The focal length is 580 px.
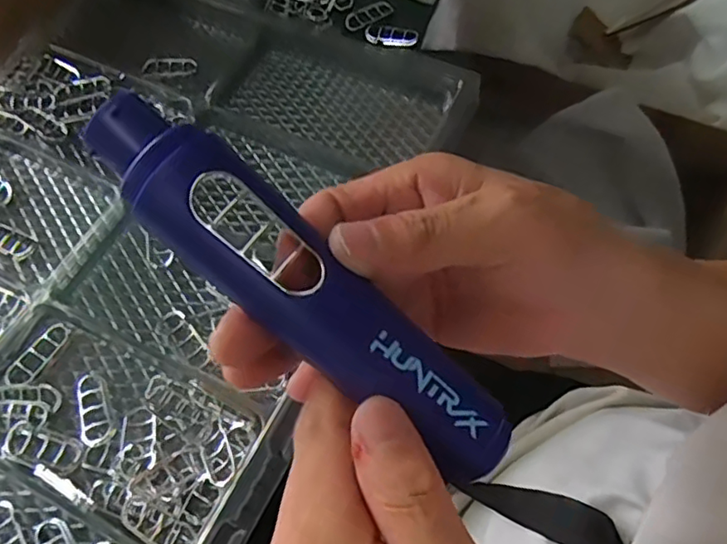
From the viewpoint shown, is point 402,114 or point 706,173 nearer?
point 402,114

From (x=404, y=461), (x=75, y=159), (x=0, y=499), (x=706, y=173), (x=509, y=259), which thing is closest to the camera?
(x=404, y=461)

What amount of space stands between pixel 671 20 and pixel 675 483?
93.8 cm

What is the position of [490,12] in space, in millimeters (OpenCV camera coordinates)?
(212, -434, 969)

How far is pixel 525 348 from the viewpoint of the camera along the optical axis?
24.9 centimetres

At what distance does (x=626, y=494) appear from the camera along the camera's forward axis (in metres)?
0.321

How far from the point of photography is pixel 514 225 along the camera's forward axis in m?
0.199

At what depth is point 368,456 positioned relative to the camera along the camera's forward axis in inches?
6.88

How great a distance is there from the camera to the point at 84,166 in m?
0.503

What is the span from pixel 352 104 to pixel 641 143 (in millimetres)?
514

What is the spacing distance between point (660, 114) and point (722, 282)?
30.37 inches

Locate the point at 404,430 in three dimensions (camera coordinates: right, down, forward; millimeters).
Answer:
(13, 49, 180)

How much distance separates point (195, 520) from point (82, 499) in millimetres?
73

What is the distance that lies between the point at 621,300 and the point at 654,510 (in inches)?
4.95

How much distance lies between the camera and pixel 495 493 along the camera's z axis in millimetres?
379

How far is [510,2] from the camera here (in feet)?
3.179

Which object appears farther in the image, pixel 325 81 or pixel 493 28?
pixel 493 28

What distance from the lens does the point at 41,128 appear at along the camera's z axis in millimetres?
524

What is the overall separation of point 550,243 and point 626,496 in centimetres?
19.5

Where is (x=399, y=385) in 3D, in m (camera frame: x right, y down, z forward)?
(0.012, 0.037, 0.187)

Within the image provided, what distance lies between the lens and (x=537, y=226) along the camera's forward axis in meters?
0.200

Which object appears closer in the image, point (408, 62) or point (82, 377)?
point (82, 377)

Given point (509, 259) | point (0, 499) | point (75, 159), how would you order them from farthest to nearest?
1. point (75, 159)
2. point (0, 499)
3. point (509, 259)
